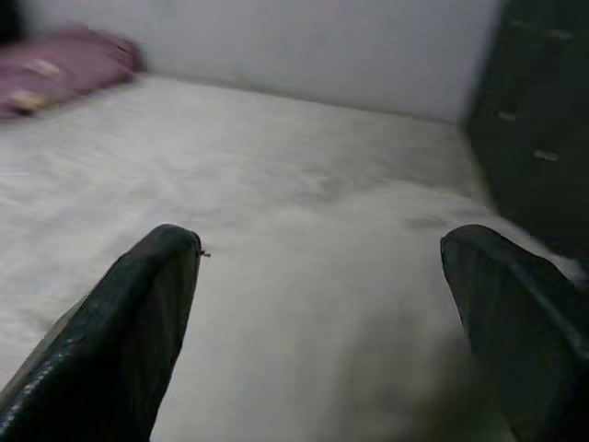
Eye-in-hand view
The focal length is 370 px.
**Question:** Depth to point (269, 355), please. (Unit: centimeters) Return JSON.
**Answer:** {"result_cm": 28.8}

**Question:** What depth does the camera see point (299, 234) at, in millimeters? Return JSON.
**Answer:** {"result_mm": 417}

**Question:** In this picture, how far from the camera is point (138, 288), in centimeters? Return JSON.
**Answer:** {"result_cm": 6.6}

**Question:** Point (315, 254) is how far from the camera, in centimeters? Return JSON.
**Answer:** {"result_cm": 37.9}

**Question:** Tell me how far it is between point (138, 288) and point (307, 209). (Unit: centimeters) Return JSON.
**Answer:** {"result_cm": 42.8}

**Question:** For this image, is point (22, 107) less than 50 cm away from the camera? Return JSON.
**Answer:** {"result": false}

